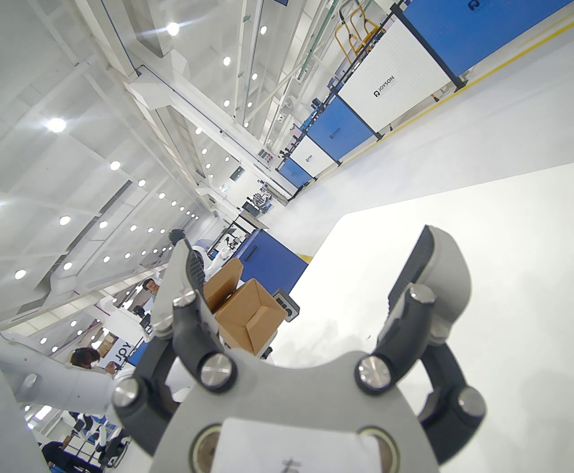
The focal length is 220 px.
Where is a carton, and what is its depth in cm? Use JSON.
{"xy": [248, 316], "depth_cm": 31.3}
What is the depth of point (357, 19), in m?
3.545
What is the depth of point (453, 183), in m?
1.619
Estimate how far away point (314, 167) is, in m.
6.059
